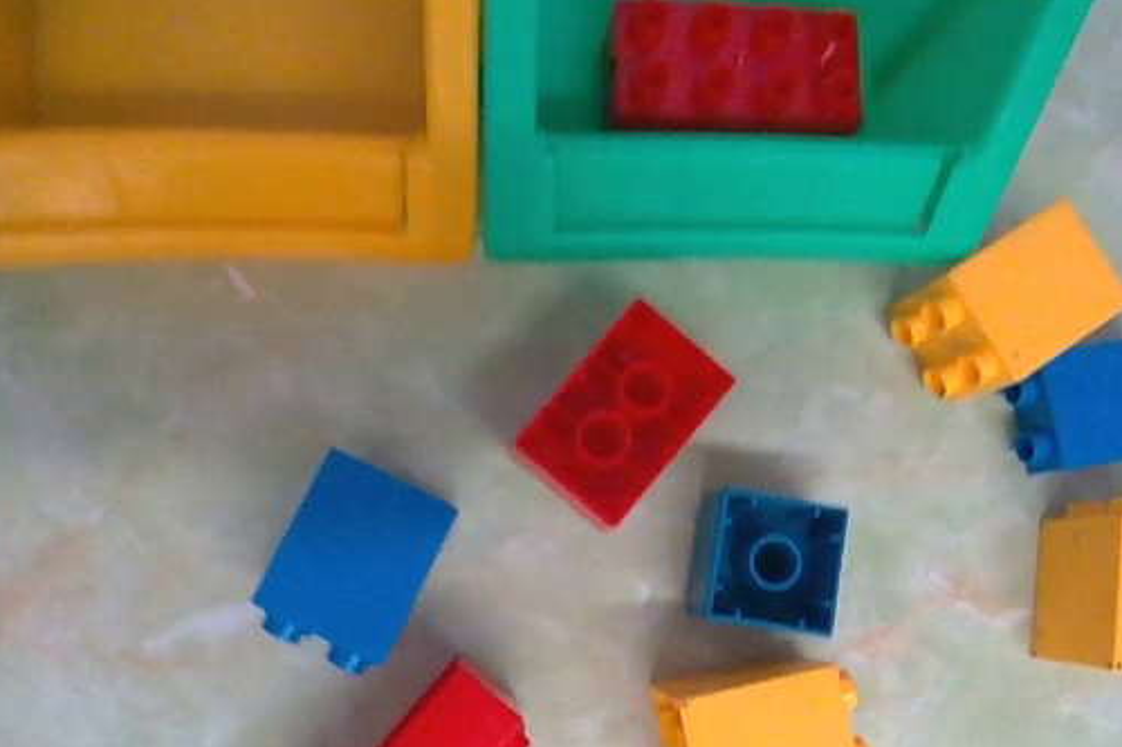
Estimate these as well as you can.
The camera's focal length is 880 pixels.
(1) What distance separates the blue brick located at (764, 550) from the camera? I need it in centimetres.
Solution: 22.1
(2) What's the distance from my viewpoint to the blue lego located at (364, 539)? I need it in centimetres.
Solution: 19.4
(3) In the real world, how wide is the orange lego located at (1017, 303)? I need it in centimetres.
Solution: 3.1
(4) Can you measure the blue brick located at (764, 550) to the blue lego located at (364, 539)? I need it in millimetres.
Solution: 98
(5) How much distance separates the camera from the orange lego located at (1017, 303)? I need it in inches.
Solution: 8.4
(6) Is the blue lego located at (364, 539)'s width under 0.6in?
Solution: No
